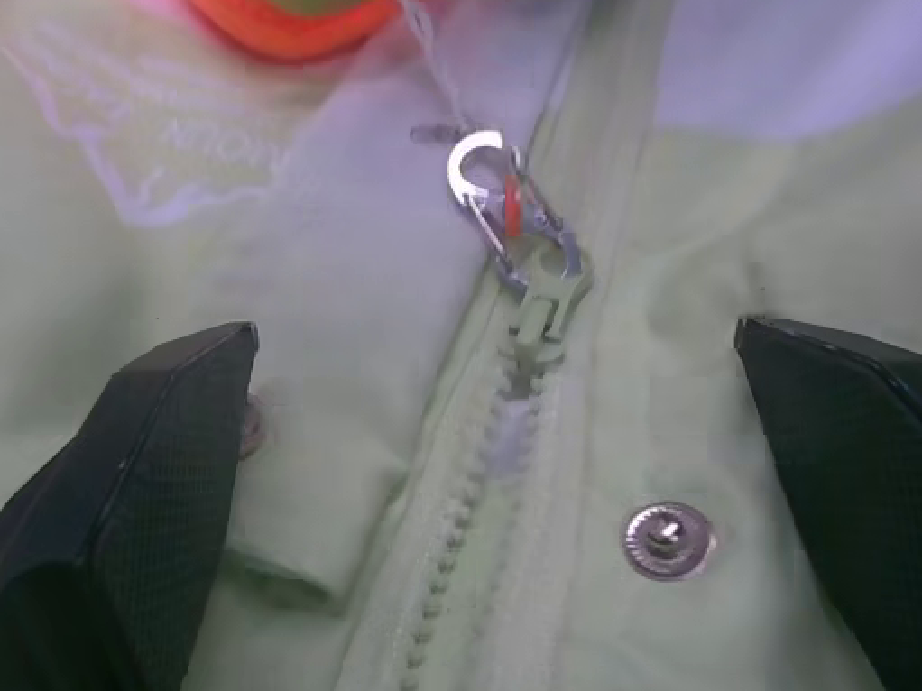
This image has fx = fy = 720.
How much is the width of the snap seen at [670, 536]? Give it in centimeters. A rough figure will do.
about 1 cm
